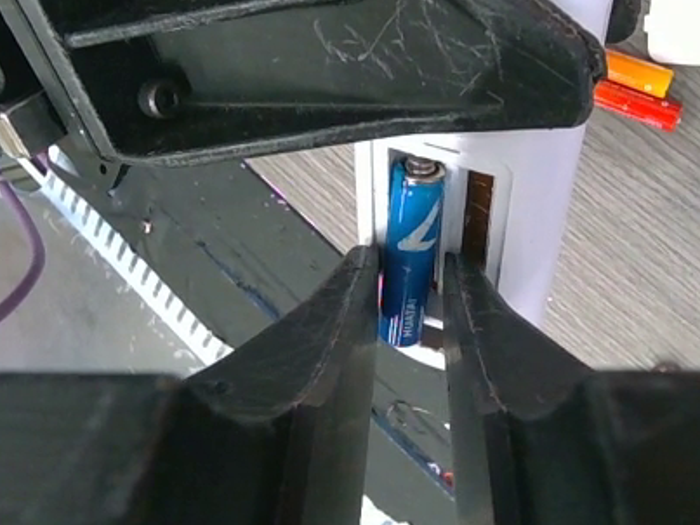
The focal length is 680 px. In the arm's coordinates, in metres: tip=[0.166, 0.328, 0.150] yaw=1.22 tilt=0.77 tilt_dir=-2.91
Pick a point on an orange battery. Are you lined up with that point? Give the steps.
Orange battery: pixel (648, 77)
Spot straight below the gripper: (408, 262)
Gap right in the image ≈ 0.025 m
Gap up in the image ≈ 0.030 m
Image right, in the arm's axes = (cos(yaw), sin(yaw)) = (cos(1.22), sin(1.22)) = (0.344, 0.939)
Image up, in the arm's axes = (-sin(yaw), cos(yaw)) = (-0.939, 0.344)
Move = gap right × image right + gap up × image up = 0.025 × (0.344, 0.939) + 0.030 × (-0.939, 0.344) = (-0.020, 0.034) m
Goal = tip + move = (0.166, 0.328) + (-0.020, 0.034) = (0.146, 0.362) m
Distance to move = √((-0.020)² + 0.034²) = 0.039 m
Lined up (within 0.02 m)? 0.039 ≥ 0.02, so no
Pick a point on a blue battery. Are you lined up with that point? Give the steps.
Blue battery: pixel (416, 188)
Spot straight below the gripper: (408, 262)
Gap right in the image ≈ 0.009 m
Gap up in the image ≈ 0.021 m
Image right, in the arm's axes = (cos(yaw), sin(yaw)) = (cos(1.22), sin(1.22)) = (0.344, 0.939)
Image up, in the arm's axes = (-sin(yaw), cos(yaw)) = (-0.939, 0.344)
Move = gap right × image right + gap up × image up = 0.009 × (0.344, 0.939) + 0.021 × (-0.939, 0.344) = (-0.017, 0.016) m
Goal = tip + move = (0.166, 0.328) + (-0.017, 0.016) = (0.149, 0.344) m
Distance to move = √((-0.017)² + 0.016²) = 0.023 m
Lined up (within 0.02 m)? 0.023 ≥ 0.02, so no
